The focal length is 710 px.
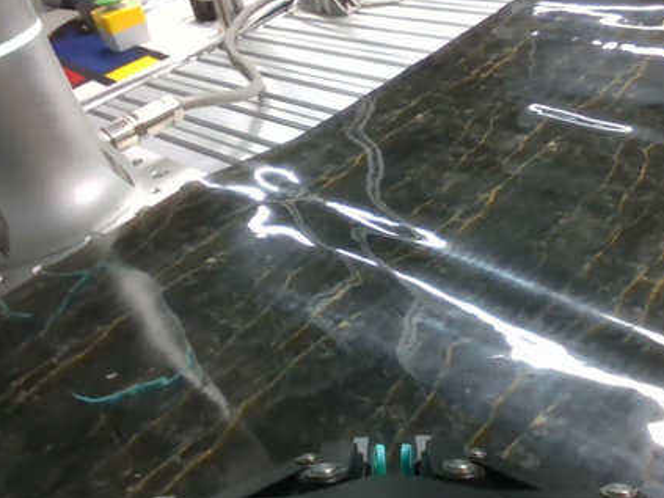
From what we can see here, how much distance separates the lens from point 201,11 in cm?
138.2

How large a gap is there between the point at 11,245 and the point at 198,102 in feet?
0.813

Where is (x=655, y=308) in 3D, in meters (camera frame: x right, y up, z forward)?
(0.193, -0.036, 0.408)

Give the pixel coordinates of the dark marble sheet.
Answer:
[556,261]

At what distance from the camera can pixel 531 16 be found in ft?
2.769

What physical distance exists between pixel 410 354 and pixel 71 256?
12.33 inches

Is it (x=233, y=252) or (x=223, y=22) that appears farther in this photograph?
(x=223, y=22)

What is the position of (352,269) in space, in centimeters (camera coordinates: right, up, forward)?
(1.5, -1.5, 50.9)

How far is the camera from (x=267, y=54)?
92.8 centimetres

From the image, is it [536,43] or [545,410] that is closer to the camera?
[545,410]

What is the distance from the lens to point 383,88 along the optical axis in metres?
0.760

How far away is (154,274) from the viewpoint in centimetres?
55.9

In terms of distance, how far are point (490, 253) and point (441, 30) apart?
1.538ft

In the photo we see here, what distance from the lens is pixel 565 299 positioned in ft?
1.418

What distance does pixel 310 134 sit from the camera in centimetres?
70.7

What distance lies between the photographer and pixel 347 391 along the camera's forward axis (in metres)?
0.413

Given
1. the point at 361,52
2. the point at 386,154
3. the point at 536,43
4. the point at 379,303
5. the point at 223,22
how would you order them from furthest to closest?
1. the point at 223,22
2. the point at 361,52
3. the point at 536,43
4. the point at 386,154
5. the point at 379,303

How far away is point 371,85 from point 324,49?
0.154m
